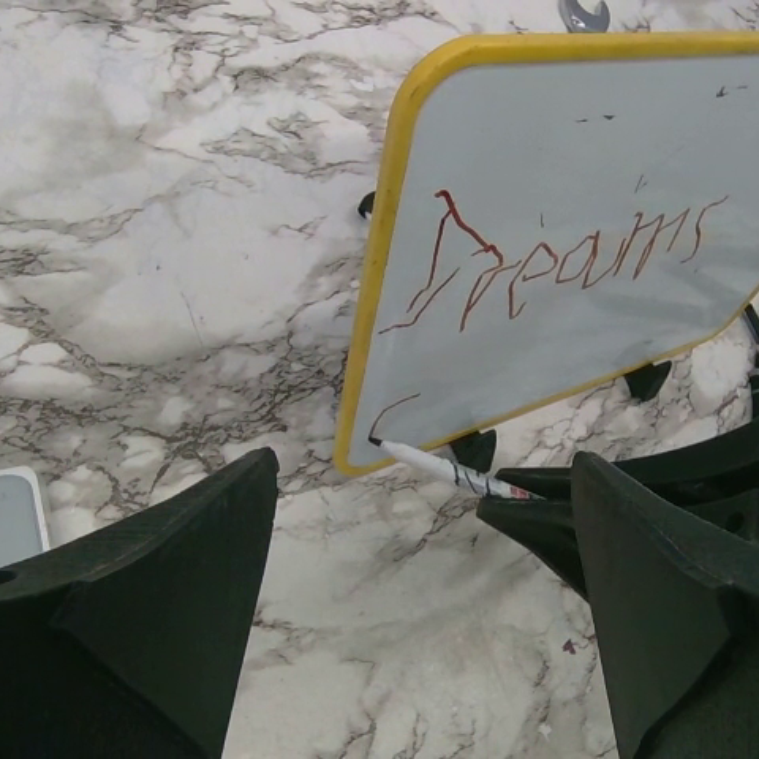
**Nudging the writing so it sits further from the image's vertical centre line means moving it which way, left or right?**
right

**If a left-to-right scan line sweeps across the photo, does it pass the gripper after or before the writing?**
before

